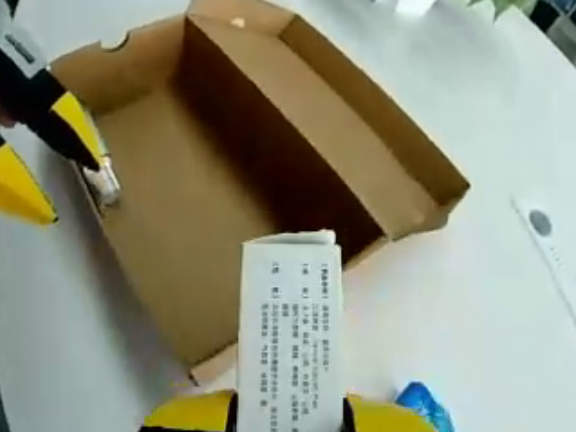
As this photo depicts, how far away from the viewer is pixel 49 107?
0.176m

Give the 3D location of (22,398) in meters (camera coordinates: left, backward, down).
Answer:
(0.204, -0.217, 0.140)

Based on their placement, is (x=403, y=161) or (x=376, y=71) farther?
(x=376, y=71)

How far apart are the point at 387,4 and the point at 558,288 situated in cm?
53.2

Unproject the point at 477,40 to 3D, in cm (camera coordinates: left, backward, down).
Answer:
(-37.1, -62.7, -34.4)

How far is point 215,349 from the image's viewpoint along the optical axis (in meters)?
0.272

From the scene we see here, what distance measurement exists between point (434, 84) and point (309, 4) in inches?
9.29

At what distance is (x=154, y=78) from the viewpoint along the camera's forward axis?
373 millimetres

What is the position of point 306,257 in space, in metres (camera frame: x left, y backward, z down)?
(-0.005, -0.104, 0.011)

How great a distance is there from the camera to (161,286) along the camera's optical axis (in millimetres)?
288

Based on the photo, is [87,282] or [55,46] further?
[55,46]

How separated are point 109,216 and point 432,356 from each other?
308 mm

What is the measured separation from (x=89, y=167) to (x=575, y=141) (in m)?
0.724

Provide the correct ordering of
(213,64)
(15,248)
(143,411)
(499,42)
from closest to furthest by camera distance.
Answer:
(143,411), (15,248), (213,64), (499,42)

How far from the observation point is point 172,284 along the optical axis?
0.951 feet

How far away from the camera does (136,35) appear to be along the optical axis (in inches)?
12.27

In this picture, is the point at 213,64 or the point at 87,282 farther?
the point at 213,64

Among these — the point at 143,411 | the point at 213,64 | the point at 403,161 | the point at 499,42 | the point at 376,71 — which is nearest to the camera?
the point at 143,411

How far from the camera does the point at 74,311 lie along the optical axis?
10.35 inches

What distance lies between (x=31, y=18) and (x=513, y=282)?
74.4 cm

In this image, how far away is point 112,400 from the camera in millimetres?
237

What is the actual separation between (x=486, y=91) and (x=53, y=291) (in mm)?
631

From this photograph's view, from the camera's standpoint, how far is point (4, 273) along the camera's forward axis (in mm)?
261
